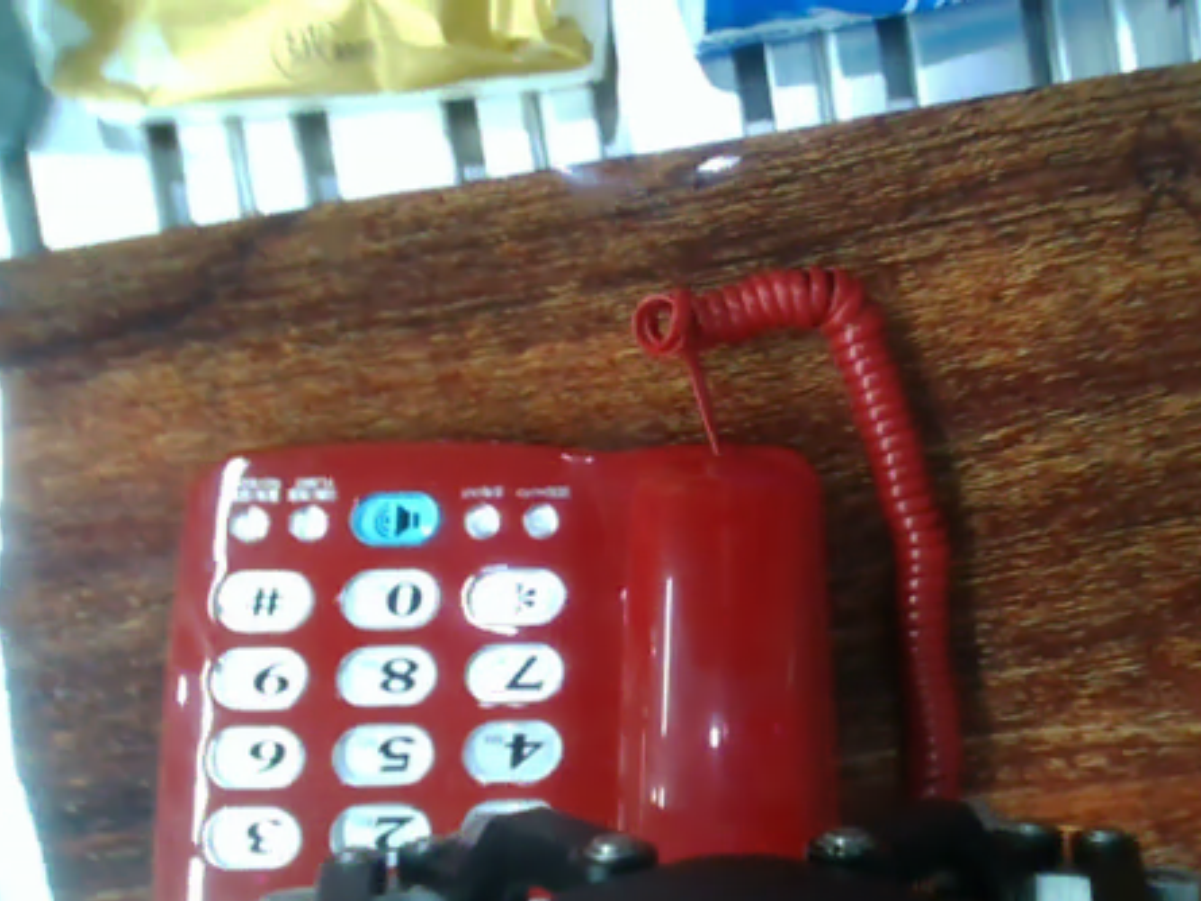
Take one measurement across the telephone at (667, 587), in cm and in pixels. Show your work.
Real size ≈ 19.6 cm
Endpoints: (167, 691), (941, 531)
Size in pixels = √((941 - 167)² + (691 - 531)²) = 790 px
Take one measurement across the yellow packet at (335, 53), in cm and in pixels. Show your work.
Real size ≈ 12.7 cm
Endpoints: (63, 53), (589, 53)
Size in pixels = 589 - 63 = 526 px
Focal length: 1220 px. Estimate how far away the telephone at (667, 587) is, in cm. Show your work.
Depth = focal length × real size / size in pixels = 1220 × 19.6 / 790 = 30.3 cm
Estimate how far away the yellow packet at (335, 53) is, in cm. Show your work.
Depth = focal length × real size / size in pixels = 1220 × 12.7 / 526 = 29.5 cm
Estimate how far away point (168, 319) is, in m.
0.326
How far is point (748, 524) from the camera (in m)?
0.294
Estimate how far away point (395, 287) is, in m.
0.328
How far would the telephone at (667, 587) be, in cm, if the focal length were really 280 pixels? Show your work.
Depth = focal length × real size / size in pixels = 280 × 19.6 / 790 = 6.9 cm
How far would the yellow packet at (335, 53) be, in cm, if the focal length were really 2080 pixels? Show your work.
Depth = focal length × real size / size in pixels = 2080 × 12.7 / 526 = 50.2 cm
